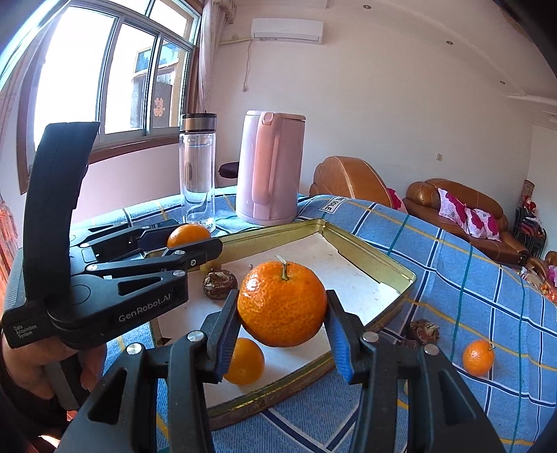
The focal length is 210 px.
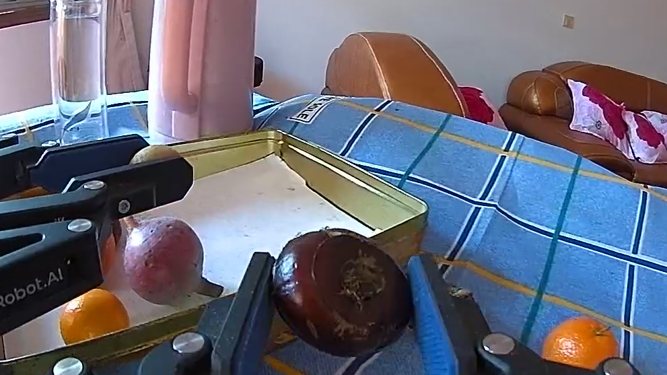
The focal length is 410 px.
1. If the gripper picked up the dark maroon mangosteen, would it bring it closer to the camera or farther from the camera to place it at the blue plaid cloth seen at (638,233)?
farther
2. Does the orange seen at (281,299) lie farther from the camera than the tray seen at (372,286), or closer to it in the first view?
closer
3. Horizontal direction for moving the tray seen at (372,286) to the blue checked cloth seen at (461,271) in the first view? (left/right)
right
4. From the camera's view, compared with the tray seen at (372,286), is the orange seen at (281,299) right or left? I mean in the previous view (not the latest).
left
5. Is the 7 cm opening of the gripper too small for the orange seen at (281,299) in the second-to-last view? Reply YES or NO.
NO
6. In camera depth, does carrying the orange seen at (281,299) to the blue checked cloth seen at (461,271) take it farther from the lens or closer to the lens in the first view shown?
farther
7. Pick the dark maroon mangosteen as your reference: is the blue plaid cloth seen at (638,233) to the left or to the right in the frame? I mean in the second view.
right
